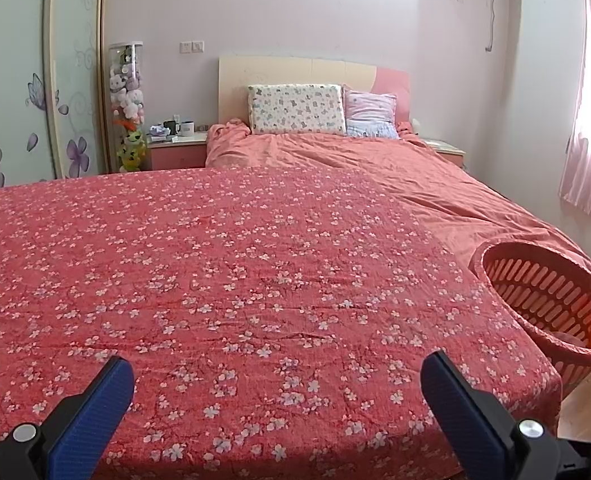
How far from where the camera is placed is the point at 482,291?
14.01 inches

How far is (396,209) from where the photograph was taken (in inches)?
21.36

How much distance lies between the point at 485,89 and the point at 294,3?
193.3 centimetres

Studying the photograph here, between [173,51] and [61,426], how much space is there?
8.814ft

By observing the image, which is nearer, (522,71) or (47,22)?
(47,22)

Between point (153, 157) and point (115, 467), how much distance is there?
228.2 centimetres

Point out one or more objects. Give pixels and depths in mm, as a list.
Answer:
- red floral cloth [180, 298]: 309 mm

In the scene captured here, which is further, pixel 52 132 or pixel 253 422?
pixel 52 132

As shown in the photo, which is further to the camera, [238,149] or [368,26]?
[368,26]

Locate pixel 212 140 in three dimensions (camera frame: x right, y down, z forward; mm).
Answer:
(-515, -635, 2088)

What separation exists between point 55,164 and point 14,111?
50.0cm

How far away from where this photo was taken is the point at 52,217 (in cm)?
44.9

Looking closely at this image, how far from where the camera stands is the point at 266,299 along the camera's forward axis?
1.051ft

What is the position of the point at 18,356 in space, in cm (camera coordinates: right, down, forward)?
(-23.3, 9.5, 21.1)

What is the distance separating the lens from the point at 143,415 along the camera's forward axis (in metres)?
0.194

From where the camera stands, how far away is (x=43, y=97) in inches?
52.94

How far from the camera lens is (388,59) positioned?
2.510 meters

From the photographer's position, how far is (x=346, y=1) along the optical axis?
223.3 cm
